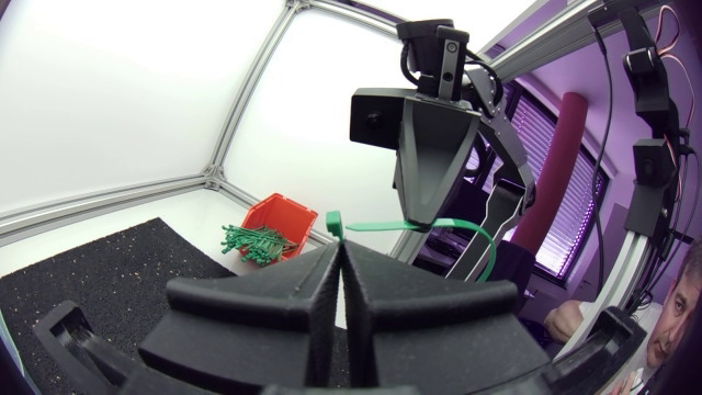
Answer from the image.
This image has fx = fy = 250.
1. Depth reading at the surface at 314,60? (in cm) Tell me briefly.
I'd estimate 77.4 centimeters.
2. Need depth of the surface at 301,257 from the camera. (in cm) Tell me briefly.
Maybe 7.6 centimeters.
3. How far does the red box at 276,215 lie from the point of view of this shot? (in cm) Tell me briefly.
It's roughly 71.7 centimeters from the lens.
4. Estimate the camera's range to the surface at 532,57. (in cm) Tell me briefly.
Its depth is about 43.2 centimeters.
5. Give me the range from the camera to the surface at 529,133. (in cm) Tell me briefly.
Roughly 228.4 centimeters.
